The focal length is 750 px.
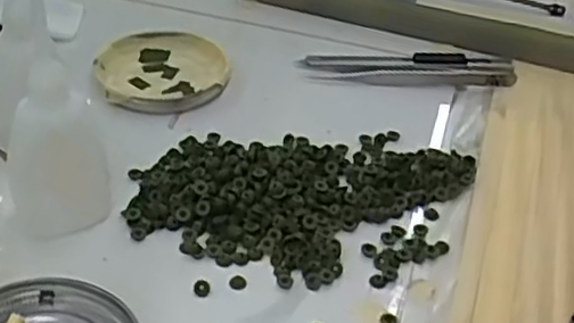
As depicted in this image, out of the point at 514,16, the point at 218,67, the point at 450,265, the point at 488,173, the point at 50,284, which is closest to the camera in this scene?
the point at 50,284

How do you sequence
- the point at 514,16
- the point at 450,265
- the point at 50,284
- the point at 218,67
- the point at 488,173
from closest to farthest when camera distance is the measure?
1. the point at 50,284
2. the point at 450,265
3. the point at 488,173
4. the point at 218,67
5. the point at 514,16

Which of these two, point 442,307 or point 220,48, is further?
point 220,48

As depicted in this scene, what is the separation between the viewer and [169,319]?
307mm

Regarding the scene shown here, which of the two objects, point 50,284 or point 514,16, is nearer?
point 50,284

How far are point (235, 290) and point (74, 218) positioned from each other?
81 mm

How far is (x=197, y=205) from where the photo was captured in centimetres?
35.3

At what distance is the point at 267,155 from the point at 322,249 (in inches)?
2.35

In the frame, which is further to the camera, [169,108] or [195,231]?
[169,108]

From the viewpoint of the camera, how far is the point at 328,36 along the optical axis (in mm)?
509

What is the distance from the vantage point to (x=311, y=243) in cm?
34.4

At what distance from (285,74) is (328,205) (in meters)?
0.128

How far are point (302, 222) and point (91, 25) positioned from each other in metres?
0.233

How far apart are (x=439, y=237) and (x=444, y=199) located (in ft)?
0.088

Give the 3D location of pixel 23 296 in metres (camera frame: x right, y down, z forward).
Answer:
(-0.109, 0.056, 0.306)

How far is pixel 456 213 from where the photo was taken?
37.2cm

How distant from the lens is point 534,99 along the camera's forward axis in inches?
18.31

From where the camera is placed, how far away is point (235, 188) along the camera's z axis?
0.355 metres

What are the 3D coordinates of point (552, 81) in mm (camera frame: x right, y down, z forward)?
(168, -51, 491)

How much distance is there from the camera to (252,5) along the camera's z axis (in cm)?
53.9

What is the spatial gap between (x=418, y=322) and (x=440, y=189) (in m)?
0.087

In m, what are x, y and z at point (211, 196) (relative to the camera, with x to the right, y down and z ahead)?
(-0.036, 0.016, 0.355)

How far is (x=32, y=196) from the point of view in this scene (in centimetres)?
33.2
